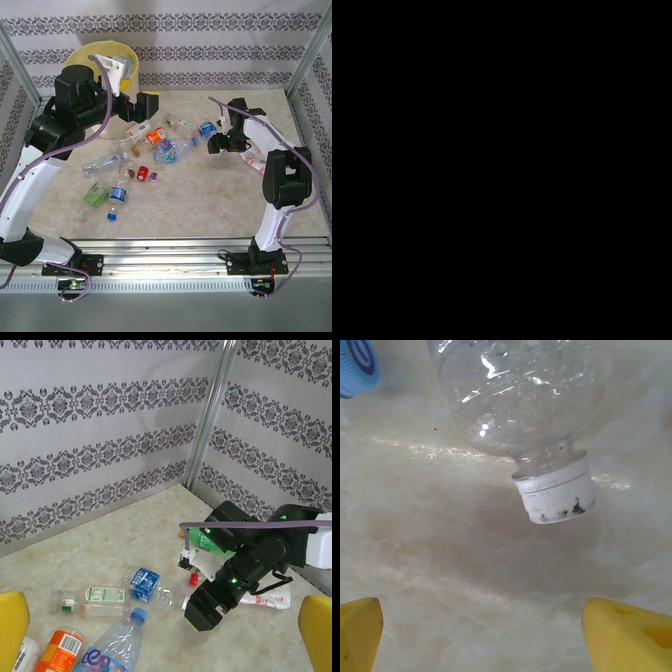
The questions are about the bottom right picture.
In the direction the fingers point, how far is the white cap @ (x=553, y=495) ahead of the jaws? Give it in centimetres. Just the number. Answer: 3.1
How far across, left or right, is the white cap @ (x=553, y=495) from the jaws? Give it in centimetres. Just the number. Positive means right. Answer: +2.8
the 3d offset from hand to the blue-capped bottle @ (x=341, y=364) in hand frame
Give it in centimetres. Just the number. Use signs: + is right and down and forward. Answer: [-5.8, -7.8, +5.8]
